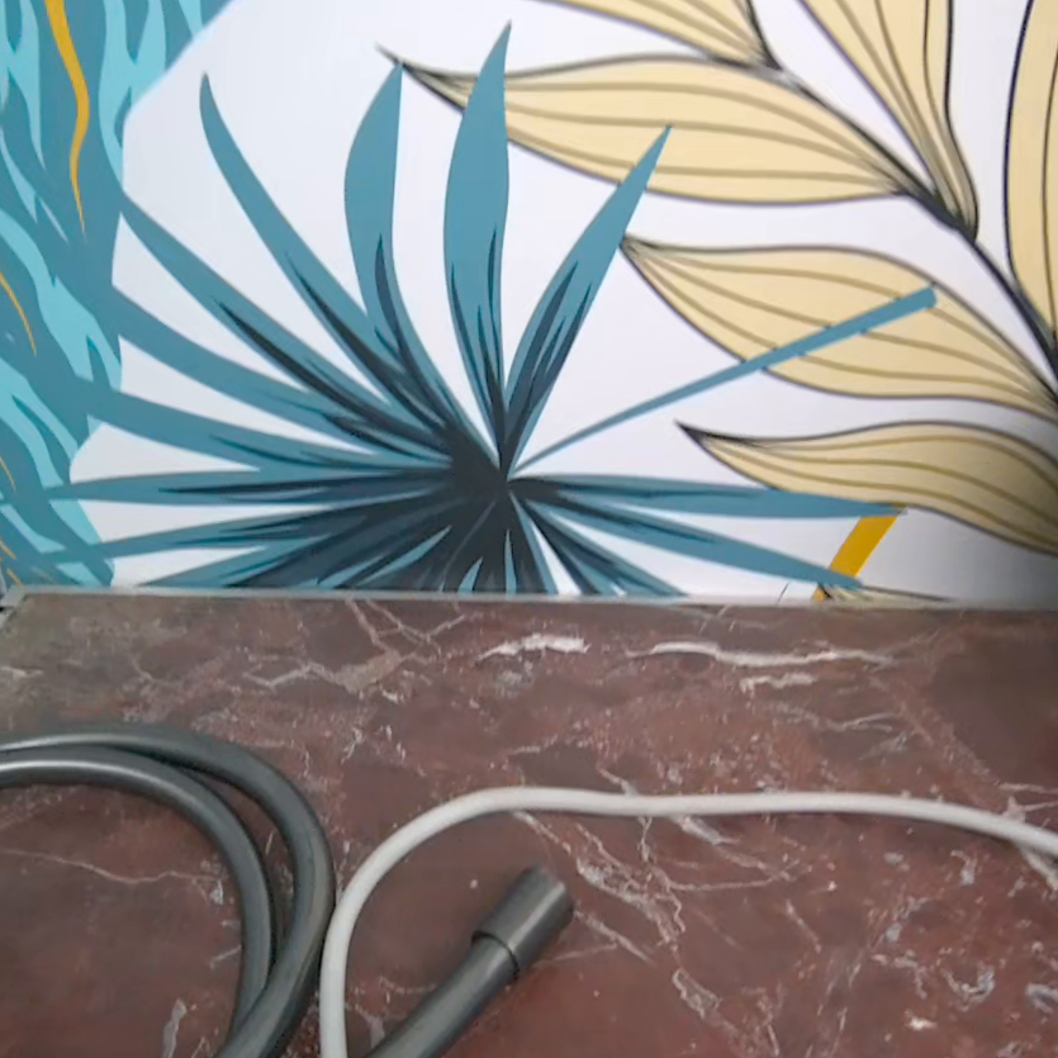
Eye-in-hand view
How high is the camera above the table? 25.1 centimetres
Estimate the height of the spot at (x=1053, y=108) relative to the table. 21.4 centimetres
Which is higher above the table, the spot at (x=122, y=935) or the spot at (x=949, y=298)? the spot at (x=949, y=298)
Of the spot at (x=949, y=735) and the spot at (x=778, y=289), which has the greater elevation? the spot at (x=778, y=289)
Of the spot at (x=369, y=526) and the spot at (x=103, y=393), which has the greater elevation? the spot at (x=103, y=393)
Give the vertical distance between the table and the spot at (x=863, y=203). 17.8 centimetres
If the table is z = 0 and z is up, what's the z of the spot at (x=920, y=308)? 13.5 centimetres
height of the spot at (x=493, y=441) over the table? 6.9 centimetres
